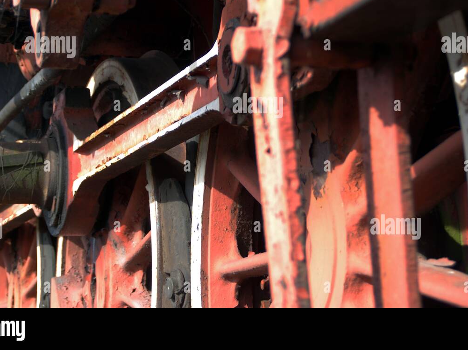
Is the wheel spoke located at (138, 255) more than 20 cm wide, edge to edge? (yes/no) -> No.
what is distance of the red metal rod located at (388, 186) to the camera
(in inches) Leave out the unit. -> 87.3
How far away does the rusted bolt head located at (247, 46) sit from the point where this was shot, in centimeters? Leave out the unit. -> 221.4
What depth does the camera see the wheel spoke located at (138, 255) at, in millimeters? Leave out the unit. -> 4290
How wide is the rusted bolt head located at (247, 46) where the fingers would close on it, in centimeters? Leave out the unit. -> 7.3
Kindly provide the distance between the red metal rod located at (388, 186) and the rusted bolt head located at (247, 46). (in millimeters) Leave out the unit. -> 389
